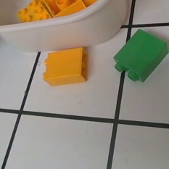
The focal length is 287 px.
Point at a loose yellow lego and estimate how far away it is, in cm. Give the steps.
Pixel: (64, 66)
Edge pixels: (45, 69), (87, 64)
Apparent span = sqrt((87 - 45)**2 + (69 - 64)**2) = 42 px
True span ~ 4.2 cm
Distance = focal length * true span / apparent span = 287 * 4.2 / 42 = 28.7 cm
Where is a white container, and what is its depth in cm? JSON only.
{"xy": [59, 34], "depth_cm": 26.6}
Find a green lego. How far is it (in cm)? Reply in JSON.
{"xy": [140, 53], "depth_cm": 25.4}
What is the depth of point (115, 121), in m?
0.245
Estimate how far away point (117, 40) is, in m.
0.290
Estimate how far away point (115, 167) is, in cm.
22.5
